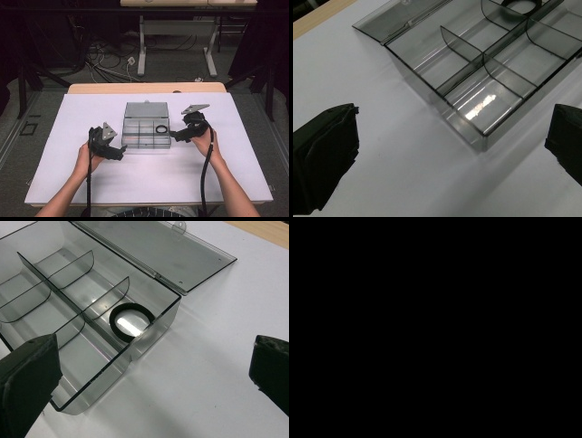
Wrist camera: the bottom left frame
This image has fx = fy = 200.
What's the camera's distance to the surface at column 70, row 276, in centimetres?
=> The depth is 21.6 cm.
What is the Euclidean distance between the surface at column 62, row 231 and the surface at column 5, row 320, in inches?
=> I get 5.0 in.
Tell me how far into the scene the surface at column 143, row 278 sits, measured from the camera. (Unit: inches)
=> About 7.3 in.
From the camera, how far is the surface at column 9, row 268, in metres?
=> The surface at column 9, row 268 sits about 0.218 m away.
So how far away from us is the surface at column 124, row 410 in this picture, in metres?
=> I'd say 0.160 m.
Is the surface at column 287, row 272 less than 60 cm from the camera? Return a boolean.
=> True
